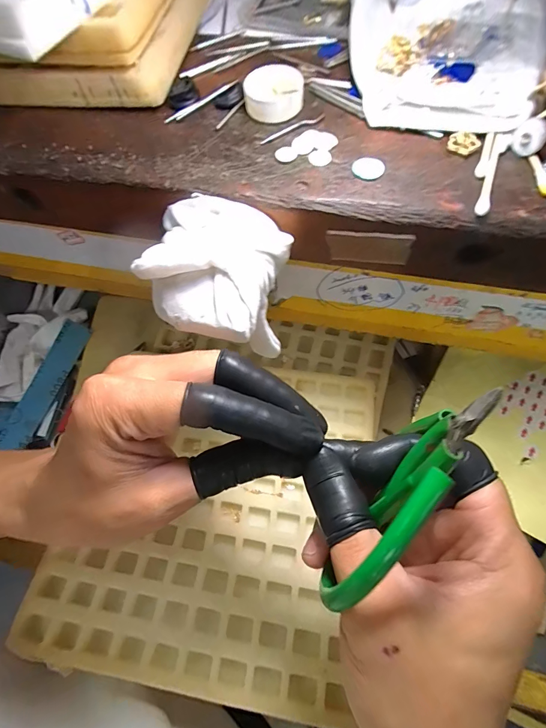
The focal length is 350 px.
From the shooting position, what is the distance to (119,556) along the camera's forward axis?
28.0 cm

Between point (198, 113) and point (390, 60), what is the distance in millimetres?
116

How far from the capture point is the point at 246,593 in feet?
0.877

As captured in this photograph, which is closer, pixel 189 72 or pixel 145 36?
pixel 145 36

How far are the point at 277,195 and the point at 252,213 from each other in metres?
0.016

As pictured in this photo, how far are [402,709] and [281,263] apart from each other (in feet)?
0.617

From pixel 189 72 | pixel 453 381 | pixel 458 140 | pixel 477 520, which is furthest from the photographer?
pixel 453 381

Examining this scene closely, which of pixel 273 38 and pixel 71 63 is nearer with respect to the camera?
pixel 71 63

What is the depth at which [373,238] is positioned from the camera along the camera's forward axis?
180 millimetres

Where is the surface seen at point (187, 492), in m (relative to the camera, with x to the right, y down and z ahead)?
(-0.038, 0.056, 0.152)

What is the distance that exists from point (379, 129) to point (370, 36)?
2.58 inches

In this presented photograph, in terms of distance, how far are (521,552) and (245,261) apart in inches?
6.49

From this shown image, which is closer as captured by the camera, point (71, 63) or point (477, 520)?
point (477, 520)

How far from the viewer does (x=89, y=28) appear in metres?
0.169

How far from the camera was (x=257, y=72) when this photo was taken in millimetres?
195

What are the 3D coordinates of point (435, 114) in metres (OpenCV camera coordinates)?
(0.086, -0.132, 0.183)

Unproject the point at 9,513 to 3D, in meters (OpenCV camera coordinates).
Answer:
(-0.128, 0.073, 0.168)

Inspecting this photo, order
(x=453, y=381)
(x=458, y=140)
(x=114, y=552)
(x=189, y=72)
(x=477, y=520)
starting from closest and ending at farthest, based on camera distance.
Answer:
(x=477, y=520)
(x=458, y=140)
(x=189, y=72)
(x=114, y=552)
(x=453, y=381)

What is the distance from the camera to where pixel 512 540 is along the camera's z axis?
12.7 centimetres

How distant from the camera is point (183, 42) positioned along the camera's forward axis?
223 millimetres

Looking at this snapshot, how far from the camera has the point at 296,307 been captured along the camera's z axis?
286 mm

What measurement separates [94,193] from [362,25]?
7.17 inches

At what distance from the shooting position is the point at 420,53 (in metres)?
0.207
